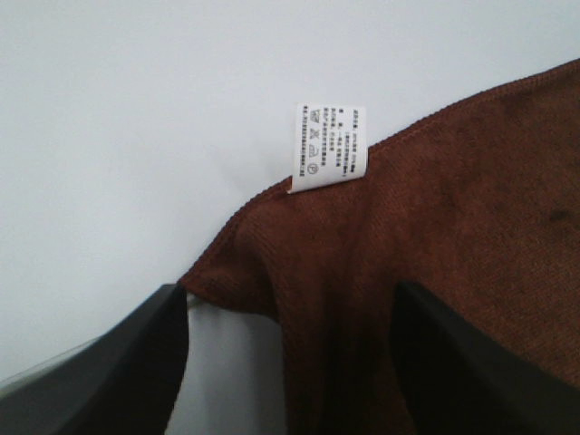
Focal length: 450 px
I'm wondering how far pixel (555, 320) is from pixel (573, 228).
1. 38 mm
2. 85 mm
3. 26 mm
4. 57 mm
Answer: 1. 38 mm
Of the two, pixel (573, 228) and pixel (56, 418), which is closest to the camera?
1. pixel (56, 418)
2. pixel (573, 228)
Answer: 1. pixel (56, 418)
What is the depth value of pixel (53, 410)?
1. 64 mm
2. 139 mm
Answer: 1. 64 mm
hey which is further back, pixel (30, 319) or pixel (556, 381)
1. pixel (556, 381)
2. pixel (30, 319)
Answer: 2. pixel (30, 319)
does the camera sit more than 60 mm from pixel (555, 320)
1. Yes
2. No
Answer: 1. Yes
